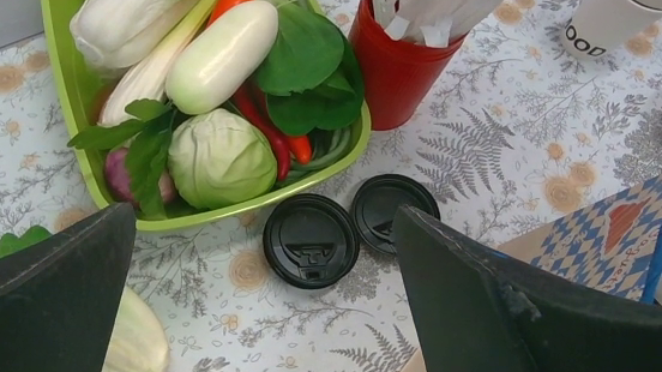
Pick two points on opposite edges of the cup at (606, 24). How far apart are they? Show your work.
Actual size: about 6.9 cm
Edge pixels: (581, 4), (625, 40)
Size in the image = sqrt((625 - 581)^2 + (40 - 4)^2) = 57 px
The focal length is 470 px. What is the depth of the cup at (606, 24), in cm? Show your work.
Depth = focal length * actual size / size in the image = 470 * 6.9 / 57 = 56.9 cm
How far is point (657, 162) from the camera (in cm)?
55.9
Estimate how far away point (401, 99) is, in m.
0.49
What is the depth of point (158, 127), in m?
0.41
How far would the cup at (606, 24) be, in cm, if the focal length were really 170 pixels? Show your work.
Depth = focal length * actual size / size in the image = 170 * 6.9 / 57 = 20.6 cm
